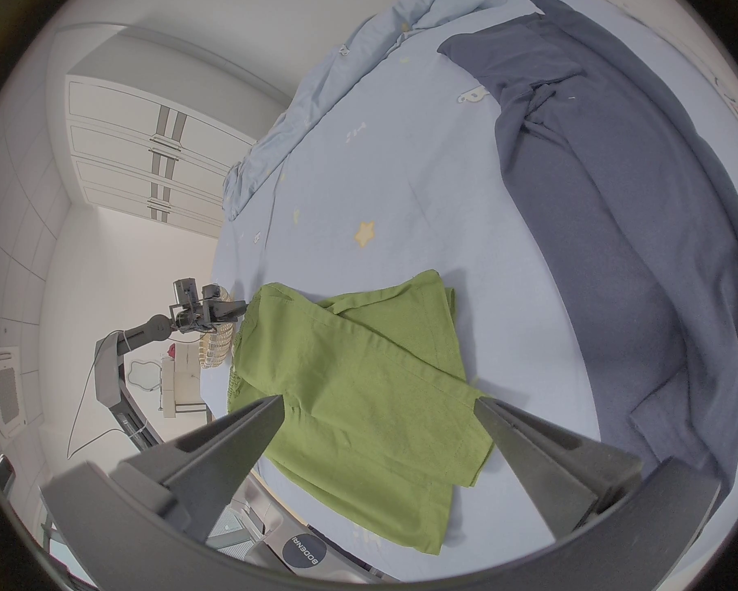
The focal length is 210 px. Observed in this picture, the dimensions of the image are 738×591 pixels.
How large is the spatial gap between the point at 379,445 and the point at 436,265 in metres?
0.179

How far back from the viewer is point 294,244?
0.385 meters

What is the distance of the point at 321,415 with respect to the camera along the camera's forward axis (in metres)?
0.235

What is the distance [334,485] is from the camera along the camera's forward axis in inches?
7.35

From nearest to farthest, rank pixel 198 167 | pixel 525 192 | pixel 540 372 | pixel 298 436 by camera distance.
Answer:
pixel 540 372 < pixel 525 192 < pixel 298 436 < pixel 198 167

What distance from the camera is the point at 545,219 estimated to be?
12.9 centimetres

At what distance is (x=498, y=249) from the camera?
0.155 metres

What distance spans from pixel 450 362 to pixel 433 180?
18.6 centimetres

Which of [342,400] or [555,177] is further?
[342,400]

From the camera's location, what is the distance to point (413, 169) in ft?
0.755

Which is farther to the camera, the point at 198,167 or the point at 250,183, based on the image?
the point at 198,167

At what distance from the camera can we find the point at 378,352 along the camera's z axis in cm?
20.1

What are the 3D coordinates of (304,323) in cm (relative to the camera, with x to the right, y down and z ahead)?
(-8.0, 3.4, 25.2)

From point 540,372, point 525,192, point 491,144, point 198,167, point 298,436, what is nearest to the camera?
point 540,372

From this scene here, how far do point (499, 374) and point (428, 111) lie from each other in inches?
13.03

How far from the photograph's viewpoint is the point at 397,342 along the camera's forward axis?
7.45 inches

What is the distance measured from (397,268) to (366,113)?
342 mm

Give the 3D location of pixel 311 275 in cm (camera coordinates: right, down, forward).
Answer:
(-8.9, -3.1, 32.2)

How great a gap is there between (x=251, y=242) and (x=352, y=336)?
56.0 centimetres

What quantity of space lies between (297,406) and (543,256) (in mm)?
320

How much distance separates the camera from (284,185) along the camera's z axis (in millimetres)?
507

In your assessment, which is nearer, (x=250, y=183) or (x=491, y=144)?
(x=491, y=144)

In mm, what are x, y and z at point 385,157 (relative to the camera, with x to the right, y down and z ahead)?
(22, -196, 267)
